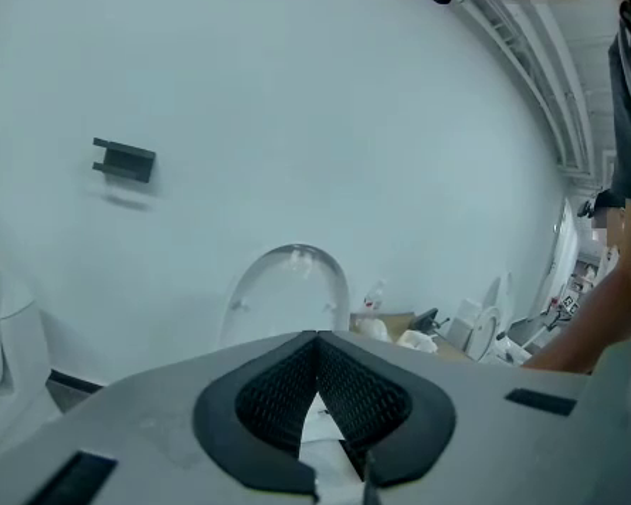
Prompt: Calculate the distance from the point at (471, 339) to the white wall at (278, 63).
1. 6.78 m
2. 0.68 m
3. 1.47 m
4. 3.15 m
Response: 3. 1.47 m

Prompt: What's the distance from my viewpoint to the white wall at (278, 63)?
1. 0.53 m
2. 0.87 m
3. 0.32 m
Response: 1. 0.53 m

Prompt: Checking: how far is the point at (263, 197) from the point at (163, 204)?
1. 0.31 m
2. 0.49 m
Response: 1. 0.31 m

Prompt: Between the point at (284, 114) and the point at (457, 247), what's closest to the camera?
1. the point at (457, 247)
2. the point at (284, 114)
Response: 2. the point at (284, 114)

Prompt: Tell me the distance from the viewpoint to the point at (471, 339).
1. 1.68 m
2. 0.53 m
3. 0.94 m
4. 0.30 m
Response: 3. 0.94 m

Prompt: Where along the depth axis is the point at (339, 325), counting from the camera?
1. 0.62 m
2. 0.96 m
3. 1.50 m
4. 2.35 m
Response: 1. 0.62 m

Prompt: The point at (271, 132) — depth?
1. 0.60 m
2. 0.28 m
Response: 1. 0.60 m

